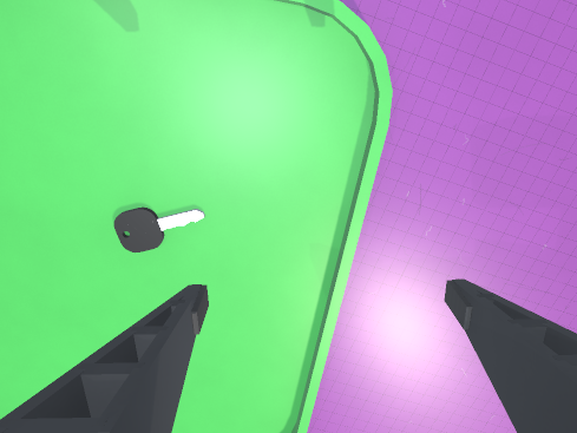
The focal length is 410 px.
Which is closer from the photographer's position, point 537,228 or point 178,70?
point 178,70

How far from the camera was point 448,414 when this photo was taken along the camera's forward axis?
0.880 feet

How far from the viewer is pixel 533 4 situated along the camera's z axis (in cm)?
18.2

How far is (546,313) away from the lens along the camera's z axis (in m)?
0.24

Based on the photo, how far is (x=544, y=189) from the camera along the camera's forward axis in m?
0.21

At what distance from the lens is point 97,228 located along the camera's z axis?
21.7cm

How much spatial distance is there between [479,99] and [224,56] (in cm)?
12.3

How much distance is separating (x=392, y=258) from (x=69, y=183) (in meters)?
0.18

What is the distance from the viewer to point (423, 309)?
23.9cm

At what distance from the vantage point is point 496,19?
184mm

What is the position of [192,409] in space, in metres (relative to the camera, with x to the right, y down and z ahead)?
(-0.062, 0.125, 0.263)

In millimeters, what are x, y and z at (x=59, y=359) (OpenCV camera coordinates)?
(-139, 87, 248)

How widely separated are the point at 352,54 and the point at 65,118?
140 mm

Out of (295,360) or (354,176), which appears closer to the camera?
(354,176)

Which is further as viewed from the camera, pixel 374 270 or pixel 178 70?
pixel 374 270

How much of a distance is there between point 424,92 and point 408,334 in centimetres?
14.0

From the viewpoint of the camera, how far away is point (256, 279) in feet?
0.75
